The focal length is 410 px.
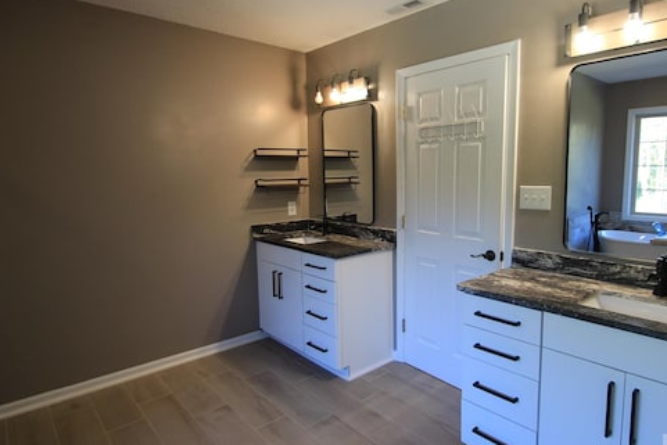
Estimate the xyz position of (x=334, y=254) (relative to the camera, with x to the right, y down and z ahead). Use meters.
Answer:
(0.02, 0.21, 2.74)

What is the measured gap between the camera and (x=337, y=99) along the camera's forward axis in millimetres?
3298

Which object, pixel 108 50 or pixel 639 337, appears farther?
pixel 108 50

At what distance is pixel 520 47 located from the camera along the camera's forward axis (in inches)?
86.3

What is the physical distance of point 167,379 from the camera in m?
3.02

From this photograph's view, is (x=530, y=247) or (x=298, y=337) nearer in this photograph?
(x=530, y=247)

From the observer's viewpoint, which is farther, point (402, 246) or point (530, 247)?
point (402, 246)

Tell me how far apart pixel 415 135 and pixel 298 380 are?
6.23 ft

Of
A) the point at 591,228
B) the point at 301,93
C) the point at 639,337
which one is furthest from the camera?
the point at 301,93

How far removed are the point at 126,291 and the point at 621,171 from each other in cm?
316

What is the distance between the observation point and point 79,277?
111 inches

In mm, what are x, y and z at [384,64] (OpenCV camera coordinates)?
(386, -1164, 2978)

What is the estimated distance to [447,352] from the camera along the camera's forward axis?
2.74m

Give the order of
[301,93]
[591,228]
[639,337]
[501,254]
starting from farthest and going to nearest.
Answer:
[301,93], [501,254], [591,228], [639,337]

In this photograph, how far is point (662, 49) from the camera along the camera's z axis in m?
1.70

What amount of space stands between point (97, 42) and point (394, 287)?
2618 mm

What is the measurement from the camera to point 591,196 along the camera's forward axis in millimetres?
1981

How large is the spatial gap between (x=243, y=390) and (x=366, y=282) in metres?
1.10

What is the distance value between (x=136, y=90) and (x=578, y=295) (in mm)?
2994

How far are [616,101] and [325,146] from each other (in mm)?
2231

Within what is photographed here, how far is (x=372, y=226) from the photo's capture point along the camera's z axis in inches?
126

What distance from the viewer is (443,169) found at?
8.71 feet

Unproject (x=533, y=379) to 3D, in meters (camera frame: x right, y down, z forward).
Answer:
(0.85, 0.67, 1.69)
